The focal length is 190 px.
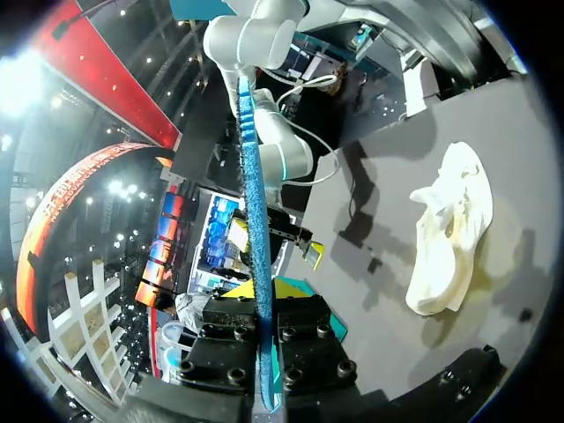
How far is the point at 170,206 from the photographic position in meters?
5.473

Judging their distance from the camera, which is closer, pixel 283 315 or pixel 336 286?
pixel 283 315

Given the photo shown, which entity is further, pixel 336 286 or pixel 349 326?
pixel 336 286

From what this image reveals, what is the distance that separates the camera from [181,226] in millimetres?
5581

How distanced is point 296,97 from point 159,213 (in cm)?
543.9

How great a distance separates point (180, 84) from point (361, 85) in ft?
16.943

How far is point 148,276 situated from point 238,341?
7085 mm

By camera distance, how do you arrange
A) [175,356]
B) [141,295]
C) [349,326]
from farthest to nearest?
1. [141,295]
2. [175,356]
3. [349,326]

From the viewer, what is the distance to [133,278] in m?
4.866

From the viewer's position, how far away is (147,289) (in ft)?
16.496

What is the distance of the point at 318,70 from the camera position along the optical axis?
3110 millimetres

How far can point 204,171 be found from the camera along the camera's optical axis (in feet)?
8.076

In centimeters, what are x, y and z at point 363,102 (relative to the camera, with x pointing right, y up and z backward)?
(117.6, 145.9, -200.5)

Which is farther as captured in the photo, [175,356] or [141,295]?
[141,295]

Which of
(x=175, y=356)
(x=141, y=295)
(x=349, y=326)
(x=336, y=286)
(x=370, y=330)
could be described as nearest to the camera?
(x=370, y=330)

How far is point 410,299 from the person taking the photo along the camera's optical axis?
18.6cm

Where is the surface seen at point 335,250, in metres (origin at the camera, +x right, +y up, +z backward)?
(0.204, -0.137, -0.611)

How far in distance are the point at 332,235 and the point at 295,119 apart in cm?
239.4

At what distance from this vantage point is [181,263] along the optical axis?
5.540m

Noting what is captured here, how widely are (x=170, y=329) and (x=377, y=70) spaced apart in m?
7.368

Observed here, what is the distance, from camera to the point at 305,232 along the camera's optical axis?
29.9 centimetres

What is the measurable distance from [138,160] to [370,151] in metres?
5.704

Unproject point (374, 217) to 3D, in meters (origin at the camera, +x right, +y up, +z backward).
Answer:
(0.273, -0.017, -0.465)
